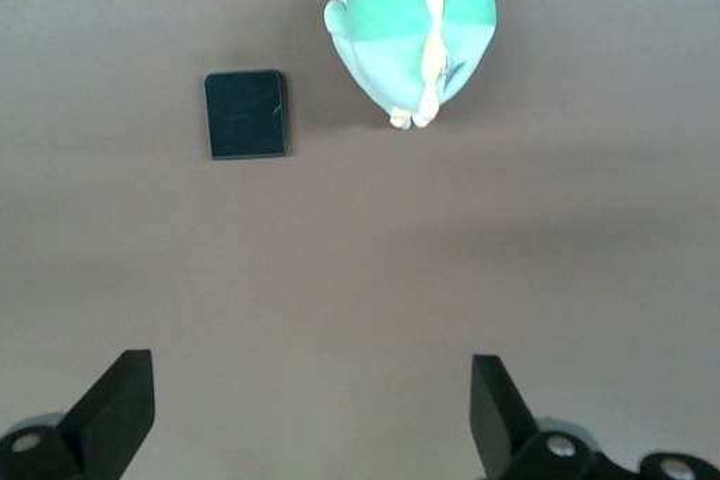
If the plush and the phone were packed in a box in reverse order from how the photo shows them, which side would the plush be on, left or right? left
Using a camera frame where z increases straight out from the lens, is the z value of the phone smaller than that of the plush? no
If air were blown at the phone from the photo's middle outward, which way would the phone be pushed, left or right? left
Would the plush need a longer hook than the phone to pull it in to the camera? no
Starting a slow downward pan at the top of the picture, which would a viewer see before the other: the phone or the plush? the plush
